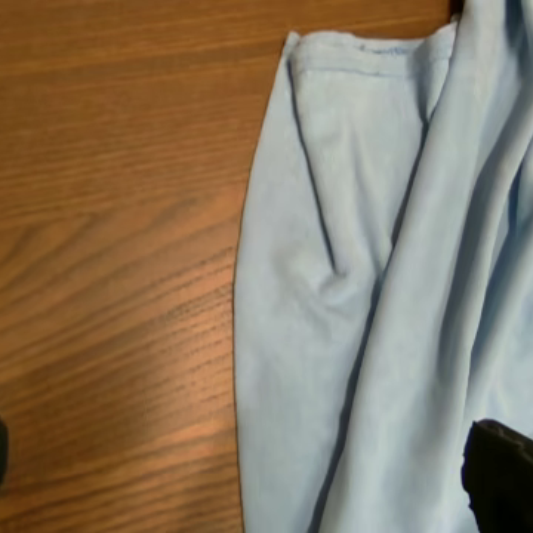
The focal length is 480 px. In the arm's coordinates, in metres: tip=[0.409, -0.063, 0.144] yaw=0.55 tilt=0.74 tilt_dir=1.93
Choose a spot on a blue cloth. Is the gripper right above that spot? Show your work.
Blue cloth: at (475, 253)
Spot straight below the gripper: (182, 414)
Error right in the picture ≈ 0.164 m
Error up in the picture ≈ 0.089 m
Picture right, in the arm's axes = (cos(yaw), sin(yaw)) = (cos(0.55), sin(0.55)) = (0.853, 0.523)
Picture up, in the arm's axes = (-sin(yaw), cos(yaw)) = (-0.523, 0.853)
Move = error right * picture right + error up * picture up = 0.164 * (0.853, 0.523) + 0.089 * (-0.523, 0.853) = (0.093, 0.162) m
New position = tip + move = (0.409, -0.063) + (0.093, 0.162) = (0.502, 0.099) m
Length of the move = sqrt(0.093^2 + 0.162^2) = 0.187 m
Lined up (within 0.02 m)? 0.187 >= 0.02, so no
